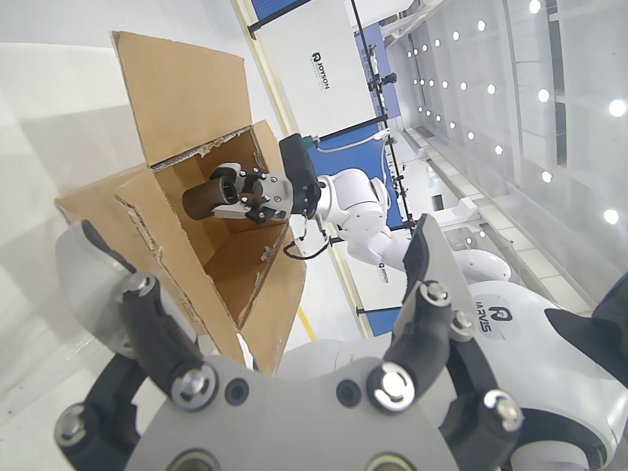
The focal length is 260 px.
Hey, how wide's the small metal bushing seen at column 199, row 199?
I'd estimate 40 mm.

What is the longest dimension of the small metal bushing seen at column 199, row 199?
Estimated 86 mm.

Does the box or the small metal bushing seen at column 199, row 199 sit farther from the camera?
The box, by depth.

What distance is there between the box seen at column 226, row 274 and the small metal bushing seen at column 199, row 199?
The distance is about 157 mm.

